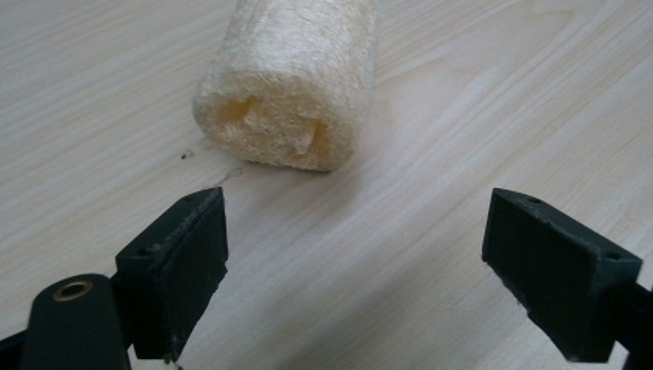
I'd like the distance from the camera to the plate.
Plate not found.
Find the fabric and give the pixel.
Can't see any fabric.
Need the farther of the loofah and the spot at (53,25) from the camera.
The spot at (53,25).
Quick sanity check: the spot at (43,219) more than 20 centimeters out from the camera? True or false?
False.
